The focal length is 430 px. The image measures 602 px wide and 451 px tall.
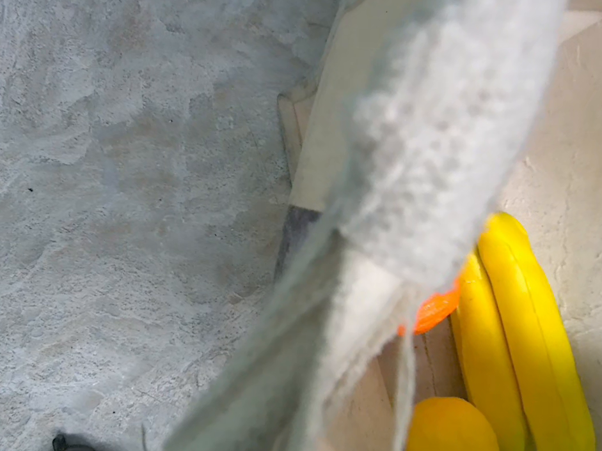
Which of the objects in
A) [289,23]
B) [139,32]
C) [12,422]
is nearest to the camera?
[12,422]

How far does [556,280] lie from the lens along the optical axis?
1.020 ft

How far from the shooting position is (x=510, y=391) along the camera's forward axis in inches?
11.26

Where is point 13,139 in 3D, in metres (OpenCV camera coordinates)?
(-0.201, -0.056, 0.286)

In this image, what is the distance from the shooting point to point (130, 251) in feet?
0.937

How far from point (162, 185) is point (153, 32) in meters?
0.119

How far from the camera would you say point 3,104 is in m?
0.290

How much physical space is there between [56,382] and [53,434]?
1.11 inches

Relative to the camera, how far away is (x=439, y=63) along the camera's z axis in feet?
0.178

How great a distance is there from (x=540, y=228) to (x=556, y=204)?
0.018m

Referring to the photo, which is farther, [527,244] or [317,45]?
[317,45]

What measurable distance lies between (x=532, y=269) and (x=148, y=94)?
0.950ft

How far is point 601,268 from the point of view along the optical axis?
300 mm

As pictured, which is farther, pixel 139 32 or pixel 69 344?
pixel 139 32

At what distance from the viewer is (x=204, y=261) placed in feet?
0.970

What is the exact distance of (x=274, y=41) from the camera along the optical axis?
0.356 meters

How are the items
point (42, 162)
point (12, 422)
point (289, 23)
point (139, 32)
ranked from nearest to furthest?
1. point (12, 422)
2. point (42, 162)
3. point (139, 32)
4. point (289, 23)

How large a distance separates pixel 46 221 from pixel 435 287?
0.936ft

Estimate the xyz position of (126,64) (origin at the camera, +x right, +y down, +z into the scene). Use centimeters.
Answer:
(-13.3, -11.4, 32.0)

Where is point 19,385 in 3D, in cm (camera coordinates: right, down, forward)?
(-17.3, 9.2, 24.9)

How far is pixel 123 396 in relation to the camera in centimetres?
26.2

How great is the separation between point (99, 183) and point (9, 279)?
81 millimetres

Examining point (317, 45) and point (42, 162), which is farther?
point (317, 45)
